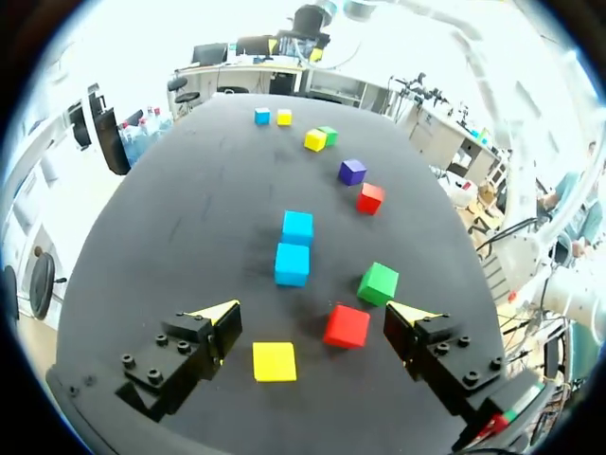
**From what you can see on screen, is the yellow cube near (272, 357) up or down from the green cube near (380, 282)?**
down

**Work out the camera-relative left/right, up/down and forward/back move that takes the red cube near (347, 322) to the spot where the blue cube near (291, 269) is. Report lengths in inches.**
left: 1.9in, up: 1.7in, forward: 0.9in

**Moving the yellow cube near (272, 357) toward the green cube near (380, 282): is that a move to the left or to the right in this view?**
right

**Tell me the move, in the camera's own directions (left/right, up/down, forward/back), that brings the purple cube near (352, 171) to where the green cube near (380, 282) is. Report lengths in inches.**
right: 0.2in, down: 5.7in, back: 4.4in

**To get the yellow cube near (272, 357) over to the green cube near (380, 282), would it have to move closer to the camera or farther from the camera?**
farther

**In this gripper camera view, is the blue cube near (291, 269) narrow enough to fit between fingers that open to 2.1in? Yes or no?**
yes

